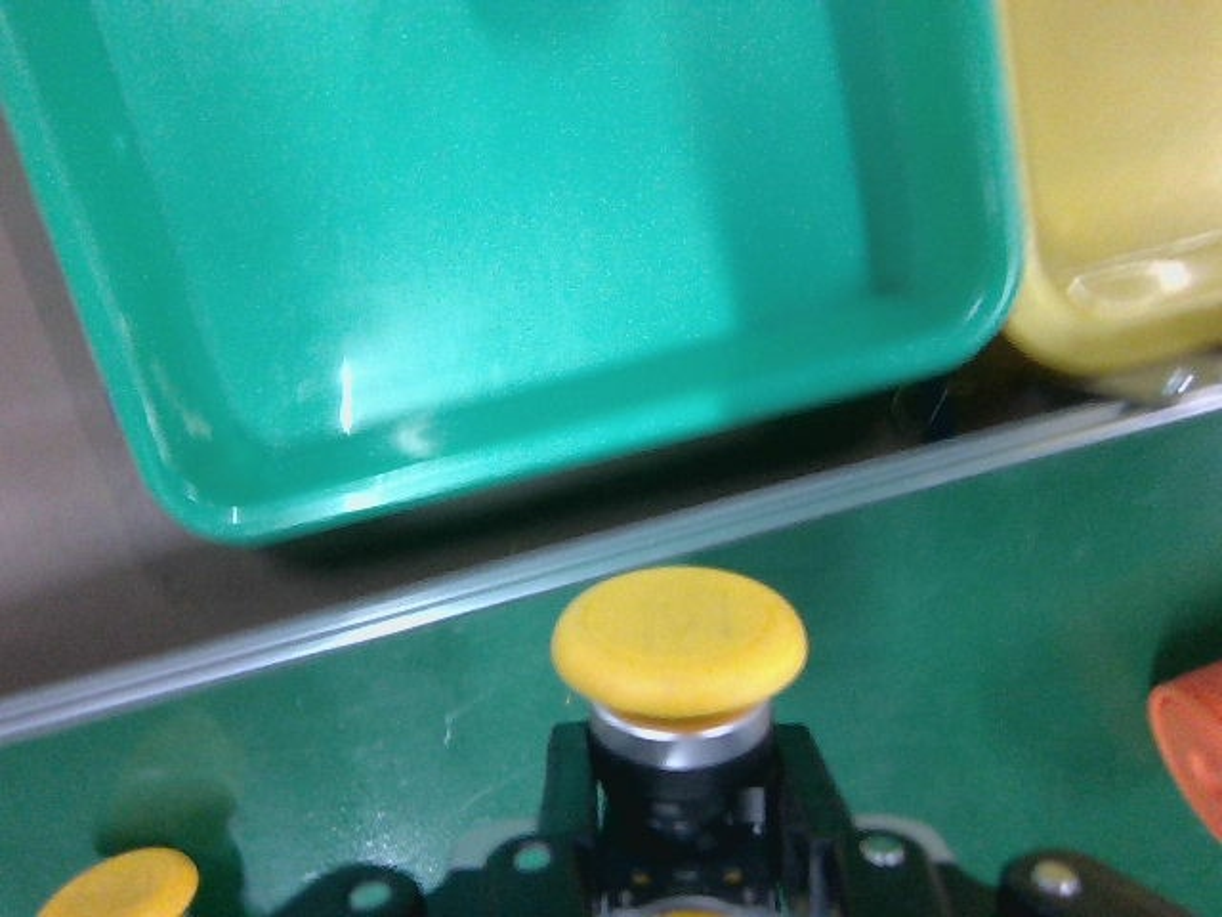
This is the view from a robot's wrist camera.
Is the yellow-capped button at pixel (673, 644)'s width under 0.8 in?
nope

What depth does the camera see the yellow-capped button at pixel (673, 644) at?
14.0 cm

